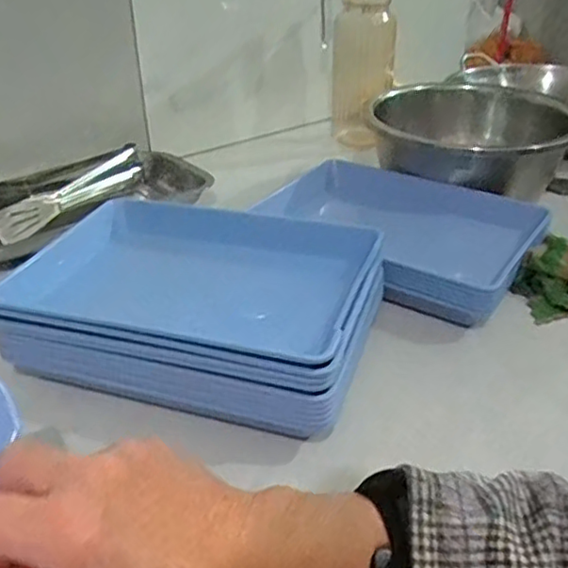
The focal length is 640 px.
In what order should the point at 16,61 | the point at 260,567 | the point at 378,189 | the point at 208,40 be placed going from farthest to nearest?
the point at 208,40, the point at 16,61, the point at 378,189, the point at 260,567

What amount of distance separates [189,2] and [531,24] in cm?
107.7

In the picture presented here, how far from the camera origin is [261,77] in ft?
3.065

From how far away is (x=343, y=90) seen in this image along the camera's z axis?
89.1cm

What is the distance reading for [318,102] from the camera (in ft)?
3.381

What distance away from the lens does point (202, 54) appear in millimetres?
866

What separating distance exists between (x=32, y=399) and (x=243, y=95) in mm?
580

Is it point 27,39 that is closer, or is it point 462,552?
point 462,552

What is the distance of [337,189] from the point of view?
2.332ft

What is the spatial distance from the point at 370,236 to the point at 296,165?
0.983ft

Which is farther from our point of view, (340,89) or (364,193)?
(340,89)

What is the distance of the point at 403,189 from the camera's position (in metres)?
0.671

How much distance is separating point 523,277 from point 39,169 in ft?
1.889

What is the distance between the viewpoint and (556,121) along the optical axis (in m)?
0.693

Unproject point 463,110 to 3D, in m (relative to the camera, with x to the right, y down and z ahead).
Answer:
(0.210, -0.202, 0.735)

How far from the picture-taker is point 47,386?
517 mm

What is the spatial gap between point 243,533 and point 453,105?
598 millimetres

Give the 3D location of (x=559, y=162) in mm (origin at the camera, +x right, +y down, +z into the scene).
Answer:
(313, -138, 716)

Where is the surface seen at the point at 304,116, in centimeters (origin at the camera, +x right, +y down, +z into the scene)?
(3.4, -27.7, 104.6)

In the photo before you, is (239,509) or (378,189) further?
(378,189)

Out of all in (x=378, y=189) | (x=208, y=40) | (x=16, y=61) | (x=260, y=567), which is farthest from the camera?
(x=208, y=40)

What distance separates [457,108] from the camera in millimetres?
736

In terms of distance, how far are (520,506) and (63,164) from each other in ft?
2.246
